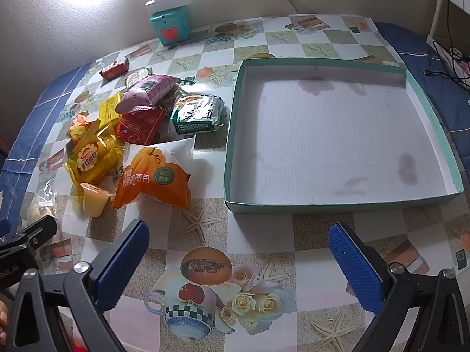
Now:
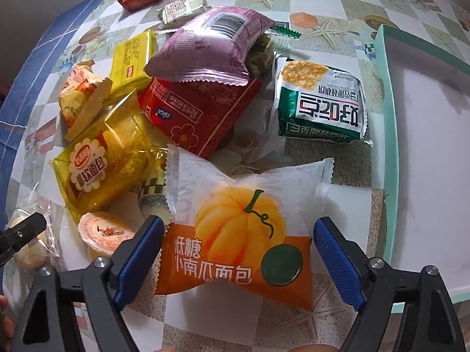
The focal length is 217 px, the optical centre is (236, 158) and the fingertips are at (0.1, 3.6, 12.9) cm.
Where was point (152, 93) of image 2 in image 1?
[119, 123]
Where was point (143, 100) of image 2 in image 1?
[116, 128]
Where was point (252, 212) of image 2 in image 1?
[152, 154]
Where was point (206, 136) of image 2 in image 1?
[145, 139]
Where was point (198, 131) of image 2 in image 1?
[140, 137]
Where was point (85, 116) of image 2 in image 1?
[85, 139]
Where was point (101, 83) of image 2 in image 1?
[94, 121]
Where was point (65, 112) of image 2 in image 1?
[73, 137]
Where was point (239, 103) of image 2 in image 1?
[157, 121]
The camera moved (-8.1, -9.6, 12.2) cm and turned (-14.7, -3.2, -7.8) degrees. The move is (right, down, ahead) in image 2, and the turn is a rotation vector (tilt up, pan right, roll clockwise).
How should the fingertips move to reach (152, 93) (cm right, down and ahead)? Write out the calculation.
Match in image 1: (119, 123)
Lens distortion: too large to triangulate
Depth by eye ≈ 14.2 cm
Right of the camera ≈ -6.1 cm
Down from the camera ≈ -4.6 cm
Offset = (right, down, depth) - fingertips = (-6.1, -4.6, 14.2) - (0.1, 3.6, 12.9) = (-6.2, -8.2, 1.3) cm
If I closed now, would that point be between the fingertips? no
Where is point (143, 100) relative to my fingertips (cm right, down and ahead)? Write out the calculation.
Match in image 1: (116, 128)
Lens distortion: too large to triangulate
Depth by eye ≈ 15.4 cm
Right of the camera ≈ -7.3 cm
Down from the camera ≈ -4.5 cm
Offset = (right, down, depth) - fingertips = (-7.3, -4.5, 15.4) - (0.1, 3.6, 12.9) = (-7.4, -8.1, 2.5) cm
If I closed now, would that point be between the fingertips? no
